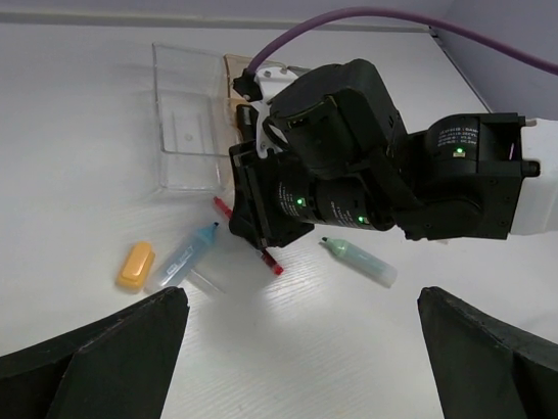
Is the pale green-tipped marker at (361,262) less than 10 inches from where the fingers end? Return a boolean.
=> False
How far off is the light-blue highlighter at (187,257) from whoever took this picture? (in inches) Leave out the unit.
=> 15.7
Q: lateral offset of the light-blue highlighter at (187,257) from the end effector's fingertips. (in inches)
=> 4.9 left
